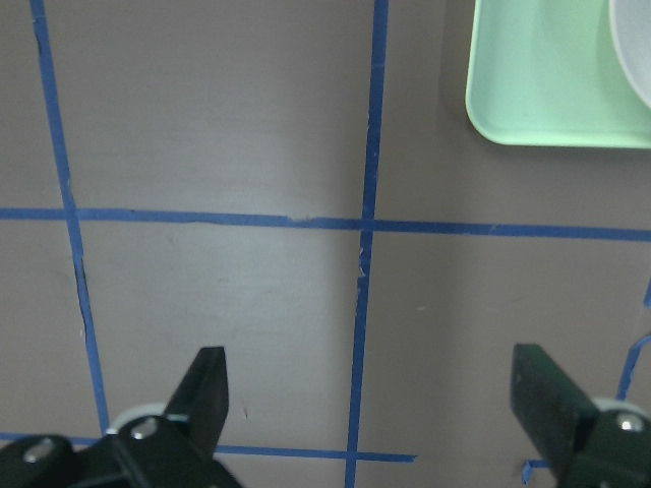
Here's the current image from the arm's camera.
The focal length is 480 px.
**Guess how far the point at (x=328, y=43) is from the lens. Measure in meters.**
around 0.336 m

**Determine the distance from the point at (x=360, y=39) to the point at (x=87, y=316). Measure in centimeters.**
around 32.2 cm

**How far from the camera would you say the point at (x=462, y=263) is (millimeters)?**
around 389 mm

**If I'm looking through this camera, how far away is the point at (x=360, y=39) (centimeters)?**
around 33.5 cm

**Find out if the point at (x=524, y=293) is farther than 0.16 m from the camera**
yes

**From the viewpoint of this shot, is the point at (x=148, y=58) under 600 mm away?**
yes

